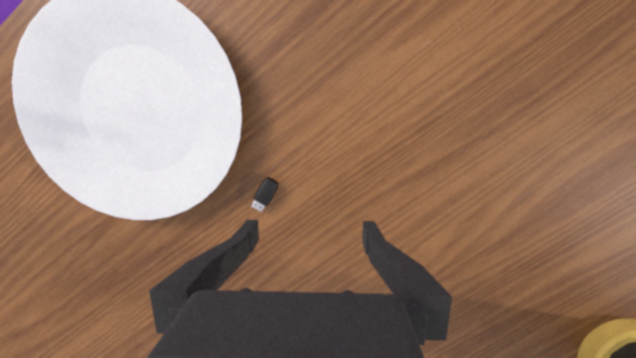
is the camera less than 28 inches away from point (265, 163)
Yes.
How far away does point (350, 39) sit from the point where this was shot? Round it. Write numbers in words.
Ten inches.
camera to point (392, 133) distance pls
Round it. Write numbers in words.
Eleven inches.
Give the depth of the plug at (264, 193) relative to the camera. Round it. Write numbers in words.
Eleven inches.
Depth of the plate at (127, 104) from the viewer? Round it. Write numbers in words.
Eleven inches.
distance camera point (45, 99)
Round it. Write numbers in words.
Ten inches.
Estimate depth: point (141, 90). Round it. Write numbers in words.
Eleven inches.
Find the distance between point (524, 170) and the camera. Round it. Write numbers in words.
Eleven inches.
